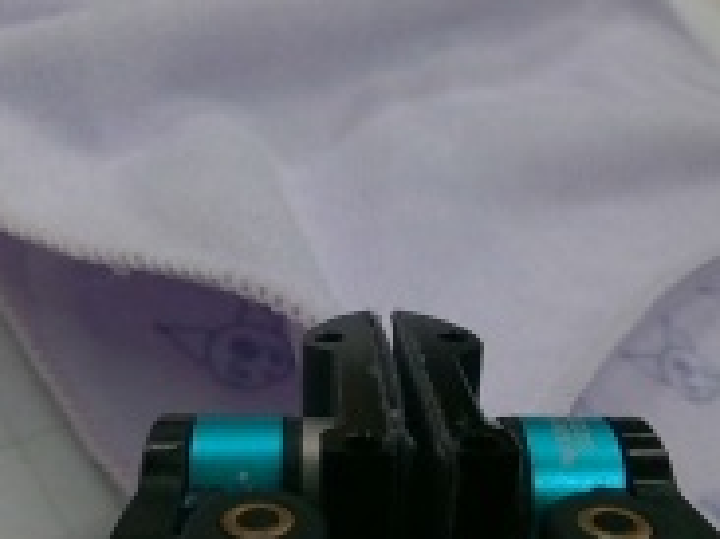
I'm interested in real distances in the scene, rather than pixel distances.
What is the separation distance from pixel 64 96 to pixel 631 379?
0.501 ft

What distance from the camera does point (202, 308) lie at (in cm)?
17.0

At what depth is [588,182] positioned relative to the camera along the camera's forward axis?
25.6 cm

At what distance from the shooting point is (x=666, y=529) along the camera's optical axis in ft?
0.231

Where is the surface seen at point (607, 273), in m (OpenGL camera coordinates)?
(0.066, -0.002, -0.235)

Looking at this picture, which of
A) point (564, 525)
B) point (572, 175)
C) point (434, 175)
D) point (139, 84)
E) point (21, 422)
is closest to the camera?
point (564, 525)

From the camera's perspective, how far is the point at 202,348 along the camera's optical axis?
165 millimetres

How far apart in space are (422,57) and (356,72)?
3.0 cm

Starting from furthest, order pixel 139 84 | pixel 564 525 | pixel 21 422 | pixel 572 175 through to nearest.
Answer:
pixel 572 175 > pixel 139 84 > pixel 21 422 > pixel 564 525

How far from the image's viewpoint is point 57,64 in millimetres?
187

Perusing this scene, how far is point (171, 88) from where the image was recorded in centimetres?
20.7

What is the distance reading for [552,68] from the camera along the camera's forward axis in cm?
30.5

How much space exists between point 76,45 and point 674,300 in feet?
0.586

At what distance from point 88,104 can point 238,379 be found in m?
0.073

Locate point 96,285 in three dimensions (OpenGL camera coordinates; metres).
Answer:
(-0.053, -0.003, -0.167)

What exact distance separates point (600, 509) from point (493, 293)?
0.137 meters

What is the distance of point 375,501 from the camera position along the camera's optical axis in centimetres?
8.0

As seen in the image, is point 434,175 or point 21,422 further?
point 434,175

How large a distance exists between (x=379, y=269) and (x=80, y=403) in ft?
0.252

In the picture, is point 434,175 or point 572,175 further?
point 572,175

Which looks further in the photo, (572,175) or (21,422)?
(572,175)

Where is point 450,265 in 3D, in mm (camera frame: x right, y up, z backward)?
(21, 1, -209)

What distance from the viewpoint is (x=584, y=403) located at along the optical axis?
0.206 m
